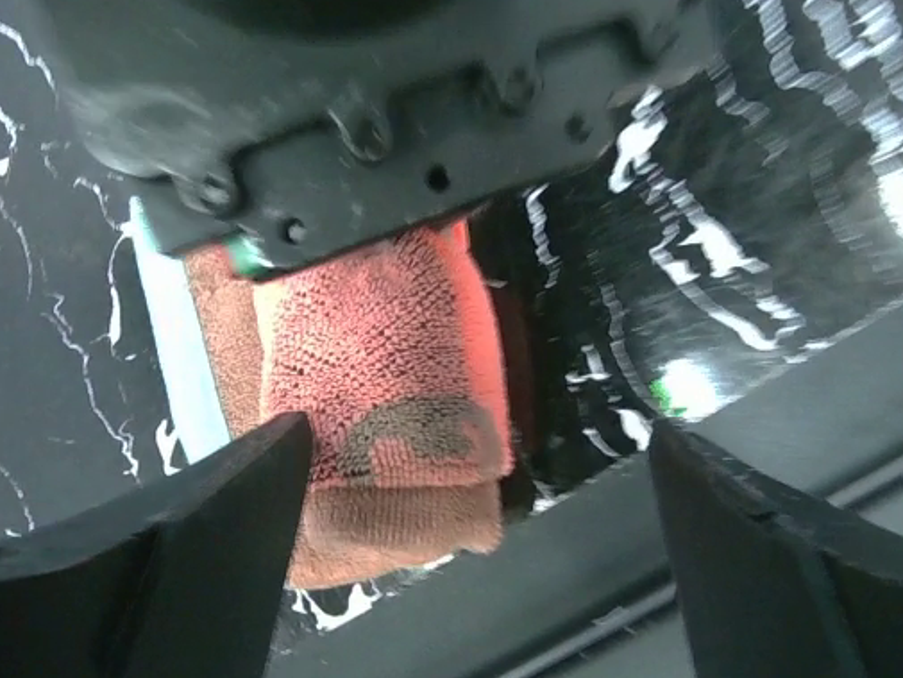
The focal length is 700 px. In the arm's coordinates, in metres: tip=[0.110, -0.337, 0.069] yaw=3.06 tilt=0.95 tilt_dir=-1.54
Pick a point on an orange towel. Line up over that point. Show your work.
Orange towel: pixel (376, 340)
Where the gripper would land: (487, 439)
Error right in the picture ≈ -0.024 m
Error up in the picture ≈ 0.022 m
Picture right, in the arm's axes = (cos(yaw), sin(yaw)) = (cos(3.06), sin(3.06)) = (-0.997, 0.082)
Picture up, in the arm's axes = (-sin(yaw), cos(yaw)) = (-0.082, -0.997)
Move = error right × picture right + error up × picture up = -0.024 × (-0.997, 0.082) + 0.022 × (-0.082, -0.997) = (0.022, -0.024) m
Goal = tip + move = (0.110, -0.337) + (0.022, -0.024) = (0.132, -0.361) m
Length of the move = √(0.022² + (-0.024)²) = 0.033 m
Lined up to begin with (within 0.02 m)? 0.033 ≥ 0.02, so no
